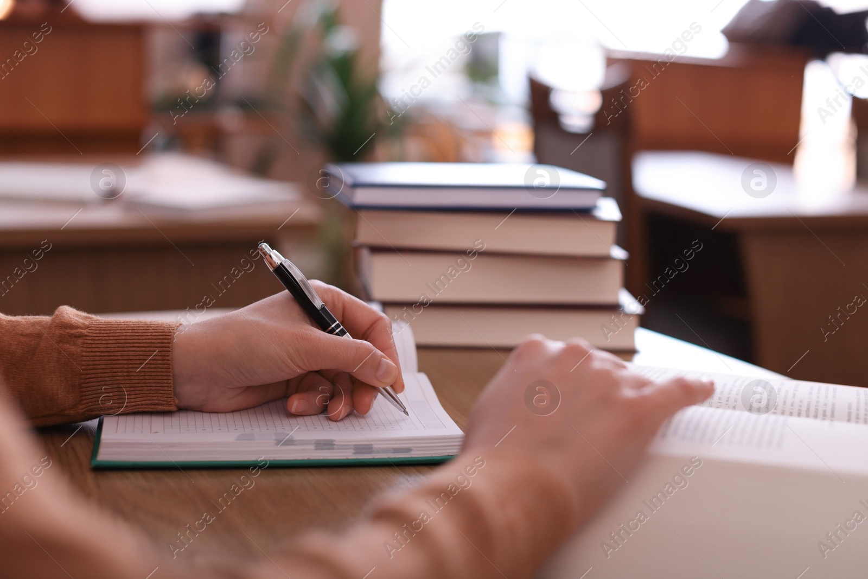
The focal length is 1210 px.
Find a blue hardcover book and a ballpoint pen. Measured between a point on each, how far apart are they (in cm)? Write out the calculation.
Blue hardcover book: at (462, 186), depth ≈ 88.8 cm
Ballpoint pen: at (312, 304), depth ≈ 73.4 cm
Gap in the image plane ≈ 12.6 cm
Depth gap = 88.8 - 73.4 = 15.4 cm
Total distance = √(gap in the image plane² + depth gap²) = √(12.6² + 15.4²) = 19.9 cm
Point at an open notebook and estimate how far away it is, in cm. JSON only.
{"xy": [286, 431], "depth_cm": 69.0}
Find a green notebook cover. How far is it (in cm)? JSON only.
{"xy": [257, 463], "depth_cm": 66.5}
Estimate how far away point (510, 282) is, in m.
0.899
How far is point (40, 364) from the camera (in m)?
0.703
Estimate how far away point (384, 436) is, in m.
0.682
